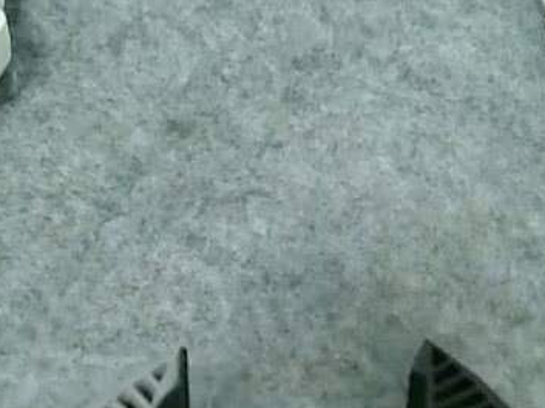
pixel (x=173, y=258) depth from viewpoint ... 15.2 cm
pixel (x=113, y=401)-to-pixel (x=136, y=37) depth gap ... 6.4 cm
closer to viewer pixel (x=184, y=88) vs pixel (x=429, y=382) ... pixel (x=429, y=382)
